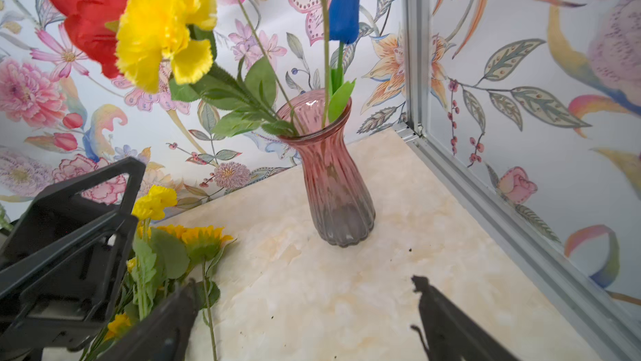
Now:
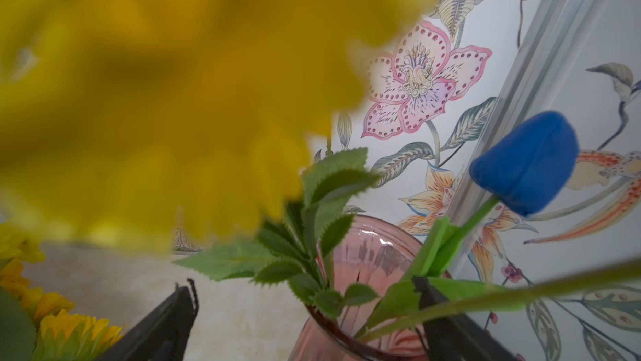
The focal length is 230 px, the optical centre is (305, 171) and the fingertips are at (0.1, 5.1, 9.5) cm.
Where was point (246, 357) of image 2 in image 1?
[295, 217]
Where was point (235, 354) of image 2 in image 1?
[289, 218]
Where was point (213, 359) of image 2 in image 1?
[278, 224]
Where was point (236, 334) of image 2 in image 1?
[285, 209]
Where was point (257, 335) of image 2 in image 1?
[298, 205]
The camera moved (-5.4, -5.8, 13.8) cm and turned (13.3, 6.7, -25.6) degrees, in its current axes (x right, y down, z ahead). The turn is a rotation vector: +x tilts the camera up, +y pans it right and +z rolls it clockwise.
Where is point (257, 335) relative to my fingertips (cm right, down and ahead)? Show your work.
Same point in image 1: (298, 205)
Lens distortion: small, but non-square pixels can throw off triangulation
Estimated depth ~ 30.4 cm
Right of the camera ~ -6.3 cm
Down from the camera ~ 20.2 cm
Offset = (right, down, depth) - fingertips = (-6.3, 20.2, 30.4) - (0.1, 5.1, 9.5) = (-6.4, 15.1, 20.9) cm
Between the fingers? no
